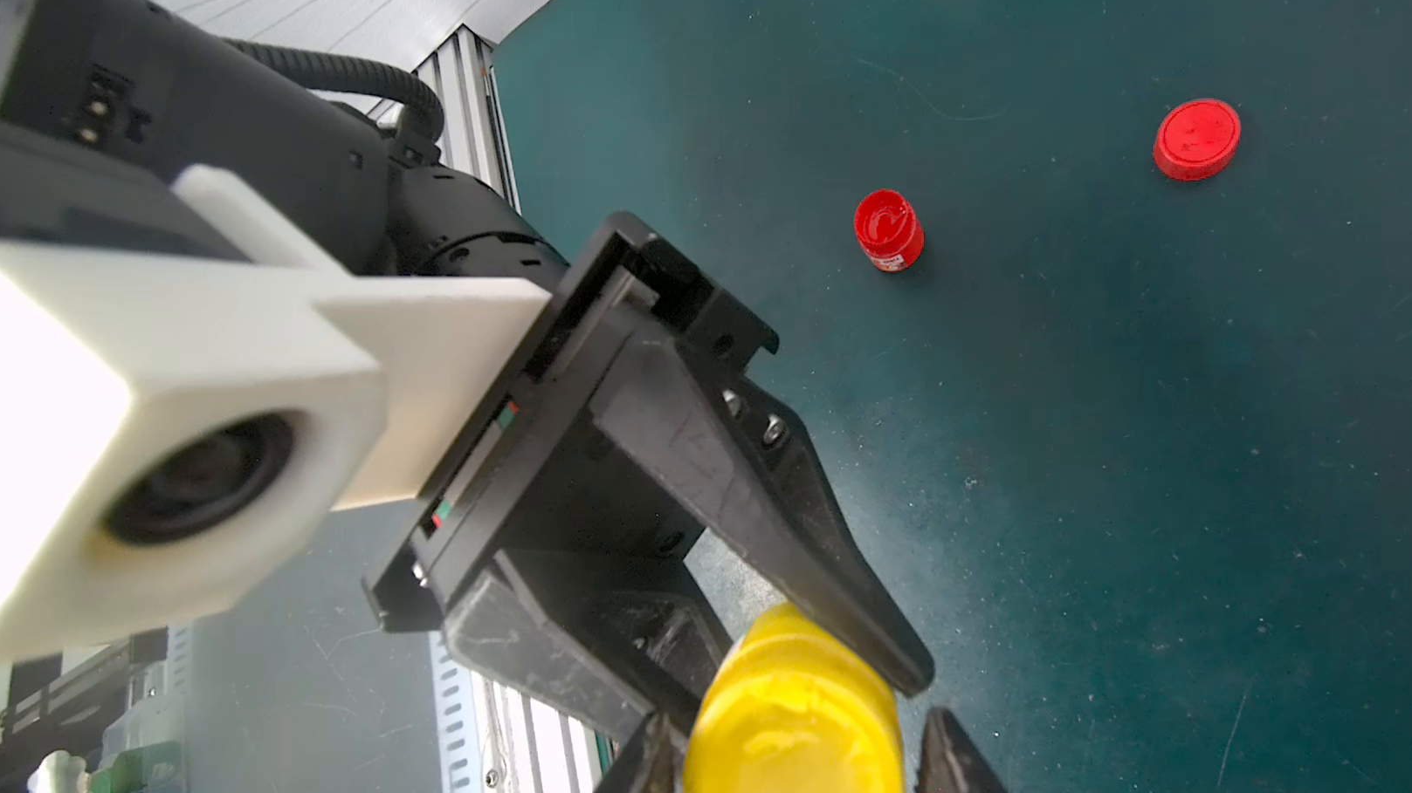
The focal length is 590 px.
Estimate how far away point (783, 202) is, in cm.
38.8
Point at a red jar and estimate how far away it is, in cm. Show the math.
Location: (888, 231)
Edges: (860, 245), (917, 217)
Span in pixels = sqrt((917 - 860)^2 + (245 - 217)^2) = 64 px
Actual span ≈ 3.2 cm
Depth = focal length * actual span / span in pixels = 590 * 3.2 / 64 = 29.5 cm
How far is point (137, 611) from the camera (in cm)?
6.1
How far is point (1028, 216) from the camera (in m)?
0.320
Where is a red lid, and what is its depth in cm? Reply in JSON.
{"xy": [1198, 140], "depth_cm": 28.0}
